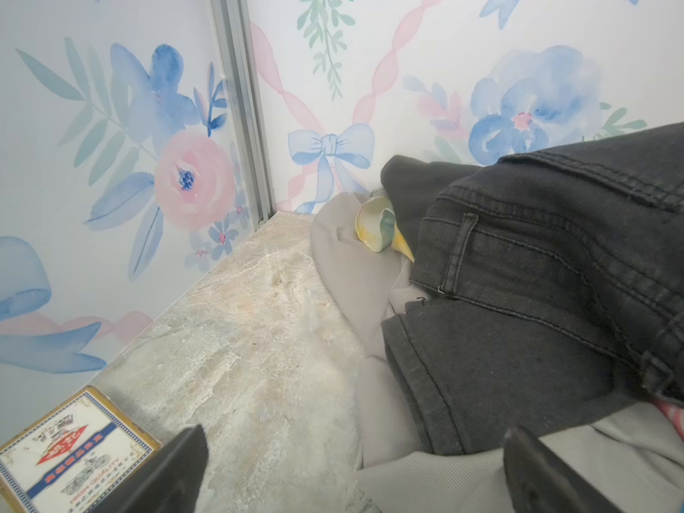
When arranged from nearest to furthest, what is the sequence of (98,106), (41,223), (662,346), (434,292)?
(662,346) < (434,292) < (41,223) < (98,106)

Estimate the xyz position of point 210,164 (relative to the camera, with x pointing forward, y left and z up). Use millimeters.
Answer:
(451, 184, 121)

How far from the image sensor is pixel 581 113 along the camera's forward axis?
37.8 cm

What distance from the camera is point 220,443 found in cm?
21.0

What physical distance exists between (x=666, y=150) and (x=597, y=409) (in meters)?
0.128

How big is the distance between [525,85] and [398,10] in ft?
0.593

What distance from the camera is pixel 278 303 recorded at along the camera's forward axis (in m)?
0.327

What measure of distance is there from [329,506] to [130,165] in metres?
0.348

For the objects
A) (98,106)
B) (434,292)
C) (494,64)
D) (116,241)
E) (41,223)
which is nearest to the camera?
(434,292)

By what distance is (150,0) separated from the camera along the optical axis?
1.118 ft

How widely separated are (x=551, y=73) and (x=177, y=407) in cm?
50.7

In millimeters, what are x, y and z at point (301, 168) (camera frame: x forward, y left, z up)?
(524, 67, 135)

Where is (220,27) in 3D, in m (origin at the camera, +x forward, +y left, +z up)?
(0.426, 0.160, 0.283)

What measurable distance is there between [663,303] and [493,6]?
0.373m

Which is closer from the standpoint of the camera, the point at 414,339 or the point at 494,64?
the point at 414,339

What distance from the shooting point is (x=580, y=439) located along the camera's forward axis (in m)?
0.147

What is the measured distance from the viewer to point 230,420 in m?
0.222

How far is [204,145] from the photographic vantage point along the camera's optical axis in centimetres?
43.5

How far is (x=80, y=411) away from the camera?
0.214 metres

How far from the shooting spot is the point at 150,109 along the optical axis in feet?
1.155

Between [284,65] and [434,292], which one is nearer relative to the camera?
[434,292]

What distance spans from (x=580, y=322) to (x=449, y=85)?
33.6cm

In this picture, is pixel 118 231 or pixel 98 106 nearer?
pixel 98 106
